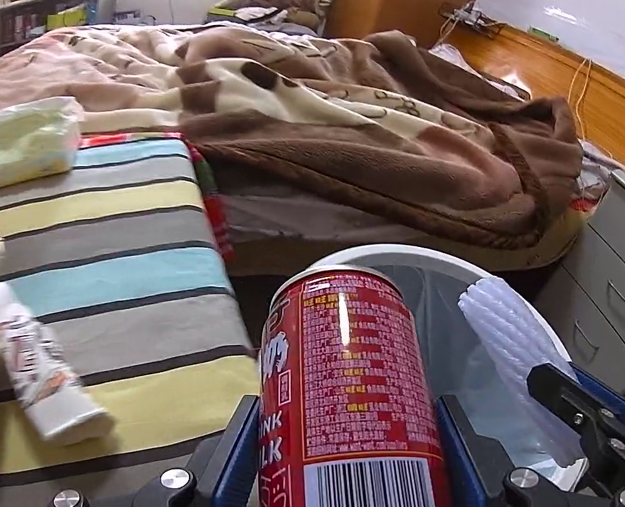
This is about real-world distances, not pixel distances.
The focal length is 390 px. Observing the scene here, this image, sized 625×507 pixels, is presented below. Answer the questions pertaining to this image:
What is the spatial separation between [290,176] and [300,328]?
17.07 inches

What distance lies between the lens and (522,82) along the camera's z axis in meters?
1.365

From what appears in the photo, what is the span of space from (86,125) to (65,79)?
36.8 cm

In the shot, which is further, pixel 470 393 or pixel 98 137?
pixel 98 137

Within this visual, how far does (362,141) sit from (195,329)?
523 millimetres

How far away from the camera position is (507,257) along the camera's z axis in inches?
31.36

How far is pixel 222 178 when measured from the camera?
50.5 centimetres

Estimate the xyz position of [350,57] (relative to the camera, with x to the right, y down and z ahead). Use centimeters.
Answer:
(9.5, -56.7, 100.6)

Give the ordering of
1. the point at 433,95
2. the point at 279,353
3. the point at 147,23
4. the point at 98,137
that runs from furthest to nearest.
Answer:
the point at 147,23, the point at 433,95, the point at 98,137, the point at 279,353

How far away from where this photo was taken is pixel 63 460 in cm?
14.5

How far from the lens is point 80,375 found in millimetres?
185

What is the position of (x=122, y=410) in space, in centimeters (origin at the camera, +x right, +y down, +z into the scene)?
(-10.4, 7.9, 17.6)

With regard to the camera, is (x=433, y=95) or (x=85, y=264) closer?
(x=85, y=264)

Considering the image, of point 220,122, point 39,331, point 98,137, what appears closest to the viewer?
point 39,331

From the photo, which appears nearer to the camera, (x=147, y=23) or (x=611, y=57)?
(x=611, y=57)

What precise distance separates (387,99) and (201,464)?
907mm

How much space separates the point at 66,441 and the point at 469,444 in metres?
0.170

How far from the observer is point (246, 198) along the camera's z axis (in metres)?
0.524

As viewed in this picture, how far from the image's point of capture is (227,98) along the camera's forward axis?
2.060 feet

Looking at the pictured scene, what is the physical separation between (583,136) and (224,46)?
117.7 centimetres

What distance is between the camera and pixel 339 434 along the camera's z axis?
8.1 centimetres

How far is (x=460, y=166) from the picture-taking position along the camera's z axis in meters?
0.636

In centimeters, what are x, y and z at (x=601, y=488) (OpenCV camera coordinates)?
(9.1, 7.2, 7.9)
